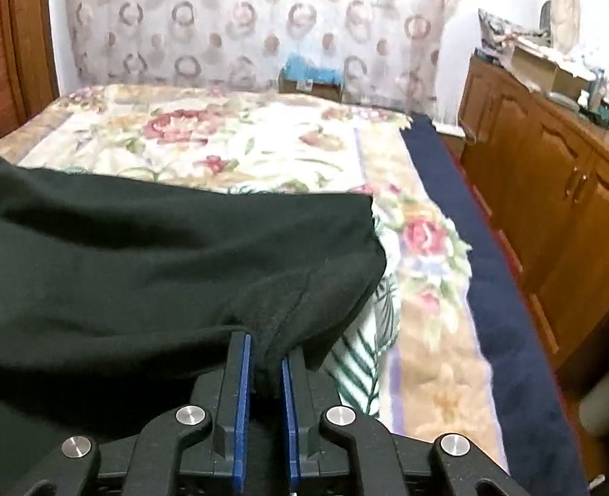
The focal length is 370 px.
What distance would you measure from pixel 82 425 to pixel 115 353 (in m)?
0.04

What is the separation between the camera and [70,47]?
1703mm

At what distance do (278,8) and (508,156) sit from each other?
133.7 cm

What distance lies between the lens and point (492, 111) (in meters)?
1.57

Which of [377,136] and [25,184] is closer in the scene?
[25,184]

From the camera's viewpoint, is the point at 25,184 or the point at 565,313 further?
the point at 565,313

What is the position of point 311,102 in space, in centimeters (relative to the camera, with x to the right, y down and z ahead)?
(3.3, -53.1, 129.9)

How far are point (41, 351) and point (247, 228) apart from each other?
0.466ft

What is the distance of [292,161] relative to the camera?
0.94 metres

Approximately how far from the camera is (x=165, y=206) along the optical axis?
231 mm

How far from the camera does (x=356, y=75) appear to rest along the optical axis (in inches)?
72.18

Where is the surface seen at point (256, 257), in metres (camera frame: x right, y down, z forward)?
(-0.028, 0.006, 0.218)

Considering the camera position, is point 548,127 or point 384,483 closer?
point 384,483

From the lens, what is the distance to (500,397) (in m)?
0.47

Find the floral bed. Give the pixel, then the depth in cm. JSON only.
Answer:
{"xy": [242, 140], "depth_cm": 101.4}

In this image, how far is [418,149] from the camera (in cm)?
110.3

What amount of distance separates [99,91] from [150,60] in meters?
0.75

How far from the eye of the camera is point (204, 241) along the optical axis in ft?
0.73
